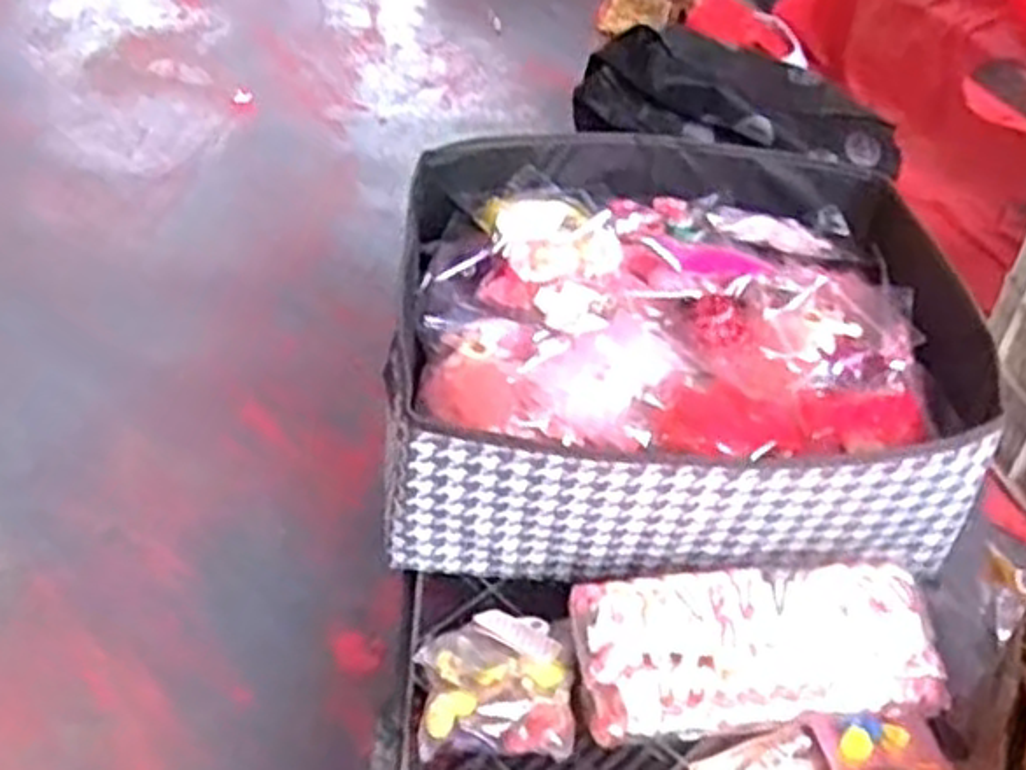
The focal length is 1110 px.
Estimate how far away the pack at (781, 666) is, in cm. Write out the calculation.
Endpoints: (578, 666), (933, 632)
True size ≈ 23.2 cm
Apparent size = √((933 − 578)² + (666 − 632)²) = 357 px
Depth = focal length × true size ÷ apparent size = 1110 × 23.2 ÷ 357 = 72.1 cm
